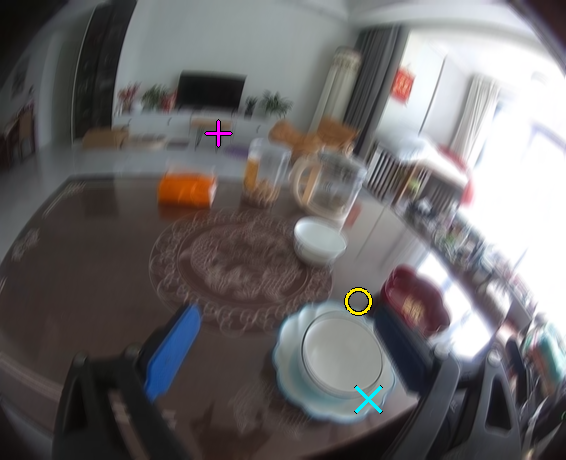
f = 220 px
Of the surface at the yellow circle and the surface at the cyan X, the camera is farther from the surface at the yellow circle.
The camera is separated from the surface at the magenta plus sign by 2.39 metres.
